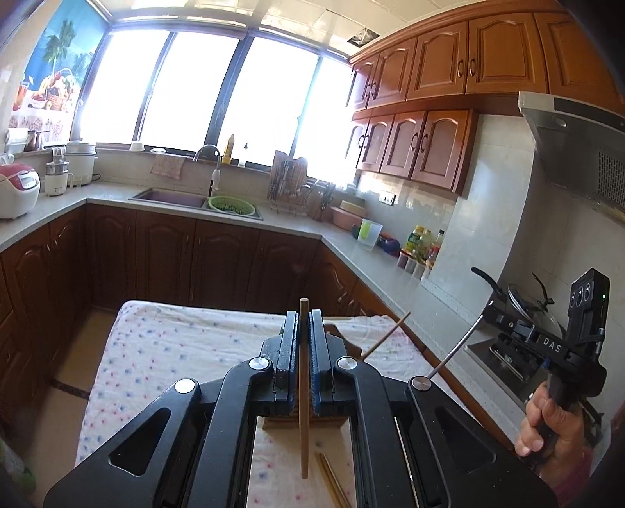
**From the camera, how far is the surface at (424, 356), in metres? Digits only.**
0.625

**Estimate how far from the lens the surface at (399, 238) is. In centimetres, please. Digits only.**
156.2

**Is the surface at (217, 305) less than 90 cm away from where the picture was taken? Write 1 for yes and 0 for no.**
0

